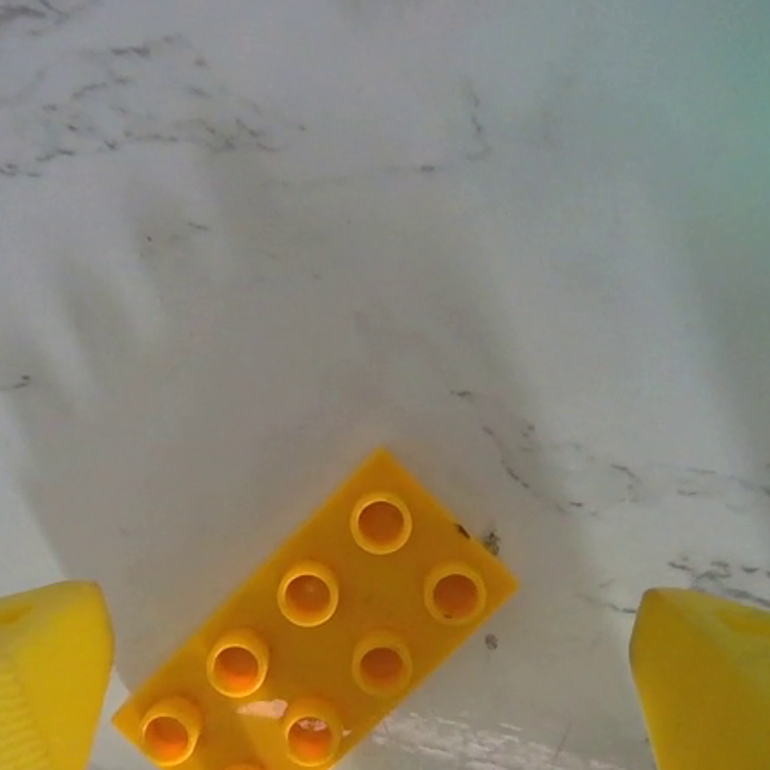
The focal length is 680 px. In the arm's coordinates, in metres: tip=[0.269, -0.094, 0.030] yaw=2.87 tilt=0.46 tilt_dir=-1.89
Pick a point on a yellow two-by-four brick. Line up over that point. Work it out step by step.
Yellow two-by-four brick: at (316, 664)
Going straight down, the gripper lands at: (369, 590)
Offset right in the picture: about -0.009 m
Offset up in the picture: about -0.012 m
Picture right, in the arm's axes = (cos(yaw), sin(yaw)) = (cos(2.87), sin(2.87)) = (-0.963, 0.268)
Picture up, in the arm's axes = (-sin(yaw), cos(yaw)) = (-0.268, -0.963)
Move = offset right * picture right + offset up * picture up = -0.009 * (-0.963, 0.268) + (-0.012) * (-0.268, -0.963) = (0.012, 0.009) m
New position = tip + move = (0.269, -0.094) + (0.012, 0.009) = (0.281, -0.085) m
Distance to move = sqrt(0.012^2 + 0.009^2) = 0.015 m
Lined up already (within 0.02 m)? 0.015 < 0.02, so yes
